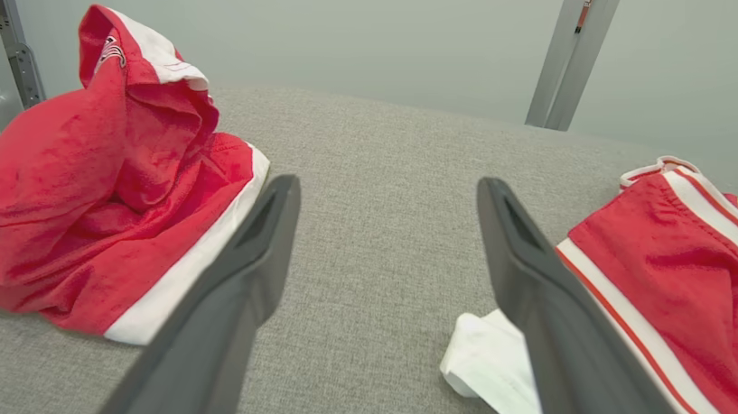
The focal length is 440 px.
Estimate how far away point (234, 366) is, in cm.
7.1
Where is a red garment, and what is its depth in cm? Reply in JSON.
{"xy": [83, 223], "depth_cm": 21.3}
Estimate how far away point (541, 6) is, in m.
0.67
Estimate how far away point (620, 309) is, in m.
0.23
